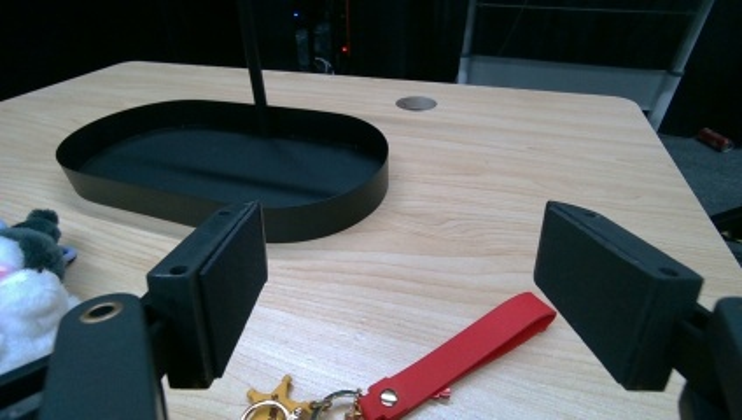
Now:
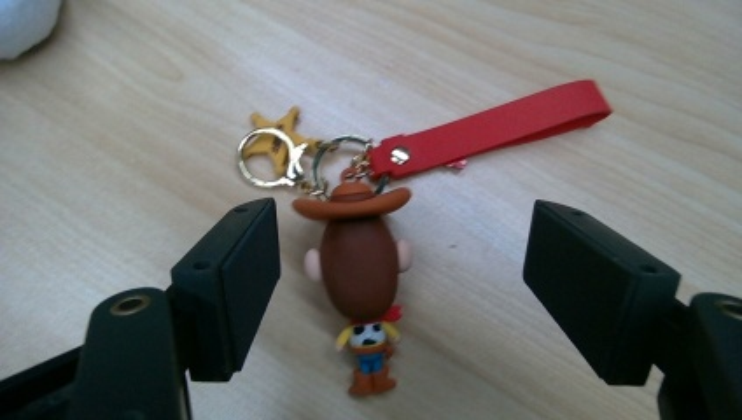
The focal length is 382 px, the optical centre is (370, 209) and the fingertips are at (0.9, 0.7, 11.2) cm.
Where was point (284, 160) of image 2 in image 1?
out of view
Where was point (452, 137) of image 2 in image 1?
[431, 368]
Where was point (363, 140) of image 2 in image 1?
[352, 391]
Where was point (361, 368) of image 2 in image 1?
out of view
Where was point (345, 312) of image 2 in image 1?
out of view
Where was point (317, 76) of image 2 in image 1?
[304, 343]
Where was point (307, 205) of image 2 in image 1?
out of view
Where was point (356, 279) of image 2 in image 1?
out of view
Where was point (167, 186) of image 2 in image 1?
out of view
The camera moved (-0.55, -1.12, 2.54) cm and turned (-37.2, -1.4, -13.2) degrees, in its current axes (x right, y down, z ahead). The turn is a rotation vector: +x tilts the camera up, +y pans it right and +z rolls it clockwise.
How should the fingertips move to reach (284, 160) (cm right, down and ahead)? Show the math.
Match in image 1: out of view, so can't triangulate
Estimated depth: about 15.3 cm
Right of the camera = (x - centre x) * depth / focal length = (284 - 370) * 15.3 / 382 = -3.4 cm
Down from the camera = (y - centre y) * depth / focal length = (160 - 209) * 15.3 / 382 = -2.0 cm
From the fingertips = (right, down, depth) - fingertips = (-3.4, -2.0, 15.3) - (0.9, 0.7, 11.2) = (-4.3, -2.7, 4.1) cm
Would closing now pinch that exact spot? no
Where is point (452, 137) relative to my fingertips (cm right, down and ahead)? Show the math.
Match in image 1: (431, 368)
Lens distortion: small
Without the rotation = (431, 368) rotated by (37.2, 1.4, 13.2) degrees = (430, 122)
Shift in x = 430 - 452 = -22 px
Pixels from centre = 430 - 370 = 60 px
Depth = (focal length * move right - pixels from centre * move ahead) / shift = (382 * (-0.55) - 60 * 2.54) / (-22) = (-210.1 - 152.4) / (-22) = -362.5 / (-22) = 16.5 cm
Right of the camera = (x - centre x) * depth / focal length = (452 - 370) * 16.5 / 382 = 3.5 cm
Down from the camera = (y - centre y) * depth / focal length = (137 - 209) * 16.5 / 382 = -3.1 cm
From the fingertips = (right, down, depth) - fingertips = (3.5, -3.1, 16.5) - (0.9, 0.7, 11.2) = (2.6, -3.8, 5.3) cm
Would closing now pinch that exact spot? no
